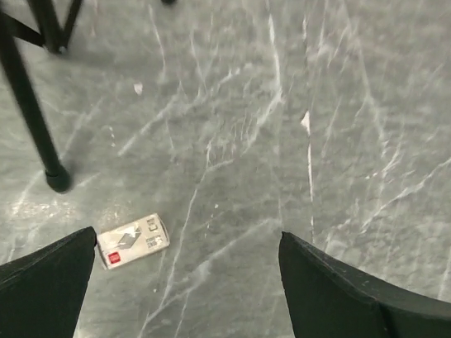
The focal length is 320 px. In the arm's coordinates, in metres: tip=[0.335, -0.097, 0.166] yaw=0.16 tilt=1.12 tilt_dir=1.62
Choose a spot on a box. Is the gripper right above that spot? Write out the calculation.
Box: pixel (132, 240)
Going straight down, the gripper lands at: (156, 252)
Error right in the image ≈ -0.020 m
Error up in the image ≈ 0.009 m
Image right, in the arm's axes = (cos(yaw), sin(yaw)) = (cos(0.16), sin(0.16)) = (0.987, 0.159)
Image up, in the arm's axes = (-sin(yaw), cos(yaw)) = (-0.159, 0.987)
Move = error right × image right + error up × image up = -0.020 × (0.987, 0.159) + 0.009 × (-0.159, 0.987) = (-0.021, 0.006) m
Target = tip + move = (0.335, -0.097) + (-0.021, 0.006) = (0.314, -0.091) m
Distance to move = √((-0.021)² + 0.006²) = 0.022 m
Lined up (within 0.02 m)? 0.022 ≥ 0.02, so no
